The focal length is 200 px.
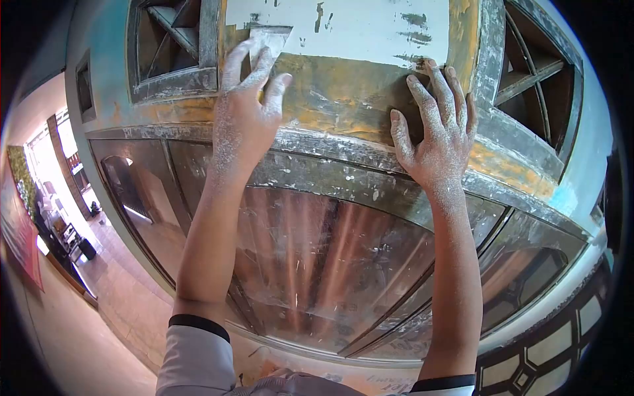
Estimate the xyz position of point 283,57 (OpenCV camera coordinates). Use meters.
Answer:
(-0.033, -0.188, 0.214)

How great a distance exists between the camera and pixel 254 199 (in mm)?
706

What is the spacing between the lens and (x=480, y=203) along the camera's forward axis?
0.892 ft

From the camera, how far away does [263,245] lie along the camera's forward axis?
85.9 centimetres

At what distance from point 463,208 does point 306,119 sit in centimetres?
25.0

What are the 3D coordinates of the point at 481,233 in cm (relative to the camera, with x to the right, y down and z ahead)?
(35.8, 6.6, 30.5)

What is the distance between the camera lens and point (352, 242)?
67.6 centimetres

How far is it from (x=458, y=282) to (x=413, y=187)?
16.5 cm

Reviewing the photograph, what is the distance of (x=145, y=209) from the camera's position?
290.0 cm

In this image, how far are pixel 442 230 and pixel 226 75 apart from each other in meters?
0.329

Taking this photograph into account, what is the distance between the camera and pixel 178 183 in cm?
44.2

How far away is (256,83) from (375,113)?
0.494ft

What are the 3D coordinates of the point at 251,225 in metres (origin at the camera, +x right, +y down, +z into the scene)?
(-0.234, 0.099, 0.803)

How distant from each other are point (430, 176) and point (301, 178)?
0.679 feet

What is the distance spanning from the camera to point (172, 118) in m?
0.315

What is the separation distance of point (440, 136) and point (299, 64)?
0.632 feet

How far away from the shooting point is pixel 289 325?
4.897 ft

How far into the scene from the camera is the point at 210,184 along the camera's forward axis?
218mm
